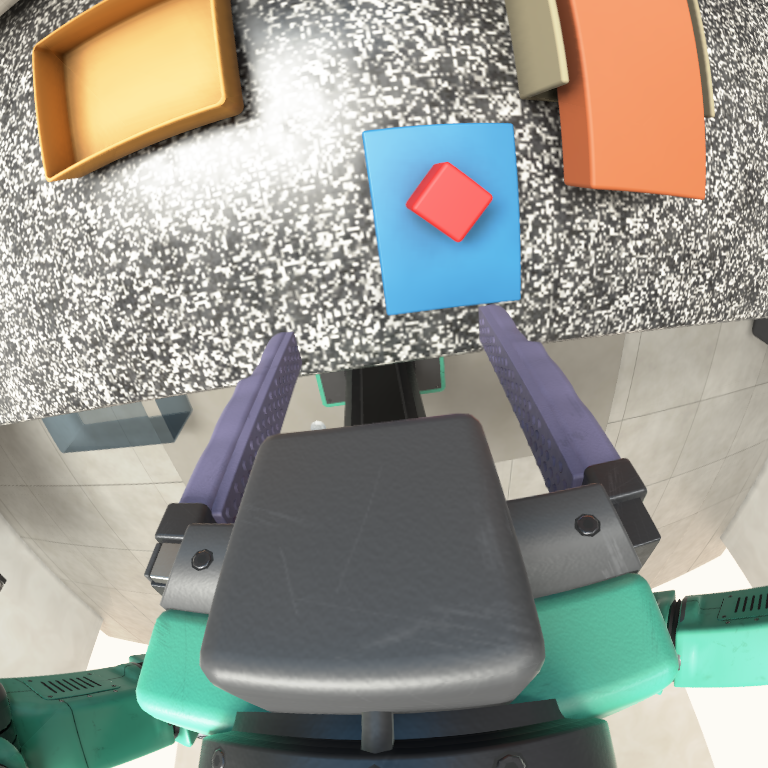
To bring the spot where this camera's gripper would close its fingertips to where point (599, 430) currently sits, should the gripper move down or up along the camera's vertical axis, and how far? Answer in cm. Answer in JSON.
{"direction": "down", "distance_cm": 3.3}

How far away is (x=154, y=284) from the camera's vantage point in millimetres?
344

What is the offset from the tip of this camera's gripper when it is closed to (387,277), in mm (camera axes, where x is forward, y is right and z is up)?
(186, 2, 79)

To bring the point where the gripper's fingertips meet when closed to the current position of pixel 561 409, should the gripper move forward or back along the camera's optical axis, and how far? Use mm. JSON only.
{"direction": "back", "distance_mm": 73}

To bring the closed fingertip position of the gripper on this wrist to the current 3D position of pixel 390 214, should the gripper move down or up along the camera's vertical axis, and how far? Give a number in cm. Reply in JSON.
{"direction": "up", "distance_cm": 13.1}

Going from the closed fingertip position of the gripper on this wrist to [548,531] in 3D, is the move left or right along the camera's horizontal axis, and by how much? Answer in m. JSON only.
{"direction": "right", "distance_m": 0.025}

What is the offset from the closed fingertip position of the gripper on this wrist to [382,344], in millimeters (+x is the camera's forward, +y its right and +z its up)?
(230, -3, 19)

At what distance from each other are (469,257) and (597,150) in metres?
0.159

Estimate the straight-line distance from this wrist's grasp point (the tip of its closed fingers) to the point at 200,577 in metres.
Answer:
0.129

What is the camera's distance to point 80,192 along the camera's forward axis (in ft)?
0.921

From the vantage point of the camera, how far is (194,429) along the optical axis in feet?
4.964

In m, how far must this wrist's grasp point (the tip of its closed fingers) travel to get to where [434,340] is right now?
0.238

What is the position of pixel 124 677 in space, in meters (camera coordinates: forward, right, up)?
(0.200, -0.216, -0.244)

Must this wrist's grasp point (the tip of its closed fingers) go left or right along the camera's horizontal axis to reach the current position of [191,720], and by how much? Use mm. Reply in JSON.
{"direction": "left", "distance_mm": 29}

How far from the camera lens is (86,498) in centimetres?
175.0

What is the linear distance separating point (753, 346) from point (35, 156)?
2.823 meters

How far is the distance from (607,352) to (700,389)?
0.817 metres

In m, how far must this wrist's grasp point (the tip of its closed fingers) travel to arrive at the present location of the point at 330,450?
0.124

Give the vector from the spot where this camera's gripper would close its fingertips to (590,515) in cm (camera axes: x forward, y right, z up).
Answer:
(-11.1, 3.3, -4.4)

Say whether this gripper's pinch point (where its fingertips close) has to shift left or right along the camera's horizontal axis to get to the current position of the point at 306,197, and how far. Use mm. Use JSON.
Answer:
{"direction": "left", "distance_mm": 72}
